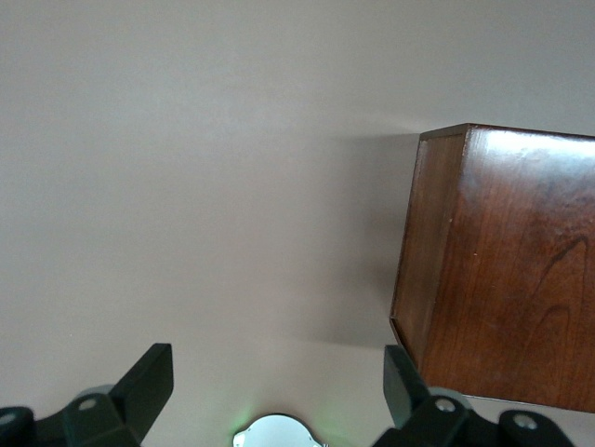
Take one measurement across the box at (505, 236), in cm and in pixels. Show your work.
Actual size ≈ 33.7 cm
Endpoints: (488, 396), (518, 129)
Size in the image = √((518 - 488)² + (396 - 129)²) = 269 px
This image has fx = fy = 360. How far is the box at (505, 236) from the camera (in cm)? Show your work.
Distance from the camera = focal length × actual size / size in the image = 360 × 33.7 / 269 = 45.1 cm
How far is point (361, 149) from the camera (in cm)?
62.5
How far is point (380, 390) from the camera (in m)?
0.711
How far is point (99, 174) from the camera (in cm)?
66.3
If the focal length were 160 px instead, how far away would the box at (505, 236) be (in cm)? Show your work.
Distance from the camera = focal length × actual size / size in the image = 160 × 33.7 / 269 = 20.0 cm
